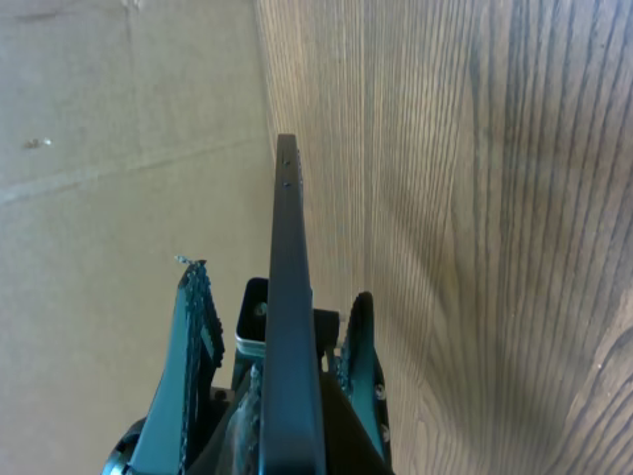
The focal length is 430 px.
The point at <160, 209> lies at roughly 0.449 metres from the camera.
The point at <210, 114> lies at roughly 0.443 metres from the camera.
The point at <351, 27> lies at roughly 0.332 metres from the camera.
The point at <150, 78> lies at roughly 0.393 metres from the camera.
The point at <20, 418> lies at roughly 0.438 metres from the camera.
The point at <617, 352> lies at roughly 0.261 metres from the camera.
